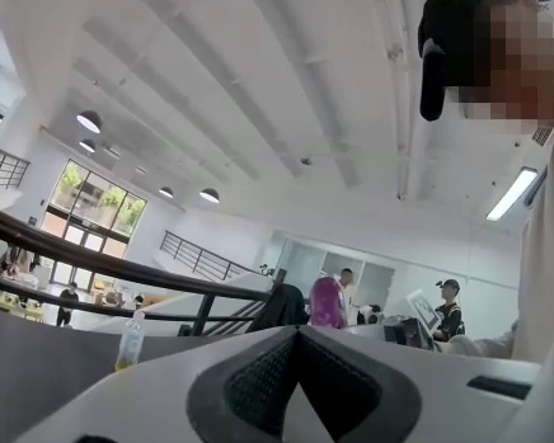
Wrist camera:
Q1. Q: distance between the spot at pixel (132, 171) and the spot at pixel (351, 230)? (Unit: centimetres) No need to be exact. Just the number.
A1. 687

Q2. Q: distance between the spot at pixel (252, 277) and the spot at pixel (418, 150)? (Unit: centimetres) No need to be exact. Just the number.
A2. 340

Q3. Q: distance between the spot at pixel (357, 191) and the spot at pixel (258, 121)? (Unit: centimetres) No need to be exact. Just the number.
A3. 262

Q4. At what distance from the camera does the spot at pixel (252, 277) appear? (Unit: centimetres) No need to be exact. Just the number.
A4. 343

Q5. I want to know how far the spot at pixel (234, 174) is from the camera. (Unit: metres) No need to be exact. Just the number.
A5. 5.83

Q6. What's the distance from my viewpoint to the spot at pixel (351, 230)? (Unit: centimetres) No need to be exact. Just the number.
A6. 396

